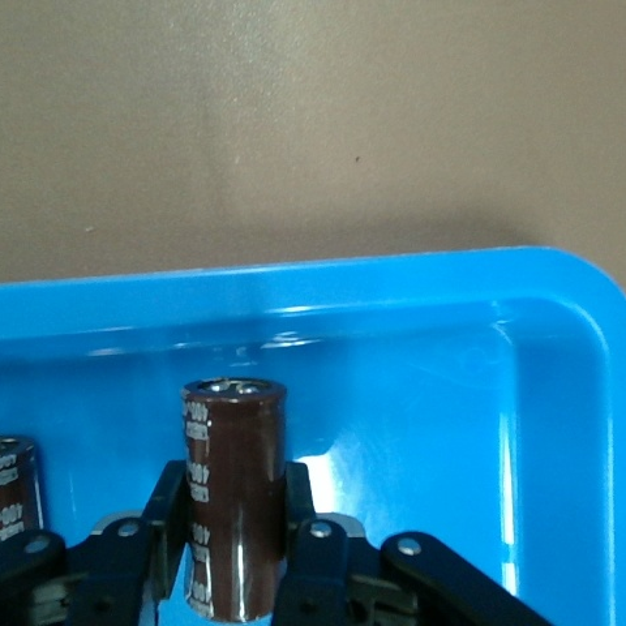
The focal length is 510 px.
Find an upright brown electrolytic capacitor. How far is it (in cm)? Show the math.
Position in the image: (232, 436)
Edges: (188, 500), (286, 499)
Size in the image = sqrt((286 - 188)^2 + (500 - 499)^2) = 98 px
Actual size: about 2.6 cm
Distance from the camera = focal length * actual size / size in the image = 510 * 2.6 / 98 = 13.5 cm
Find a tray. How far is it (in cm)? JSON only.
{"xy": [575, 431], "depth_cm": 15.8}
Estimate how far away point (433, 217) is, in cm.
16.9
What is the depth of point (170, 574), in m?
0.131
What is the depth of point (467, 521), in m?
0.178
